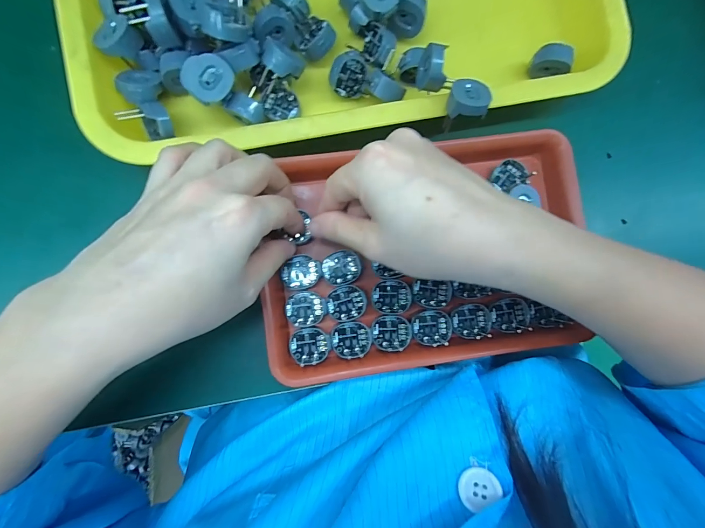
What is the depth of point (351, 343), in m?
0.23
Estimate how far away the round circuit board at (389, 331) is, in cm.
22.9
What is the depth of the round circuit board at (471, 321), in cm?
23.3
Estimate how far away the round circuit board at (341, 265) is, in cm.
23.0
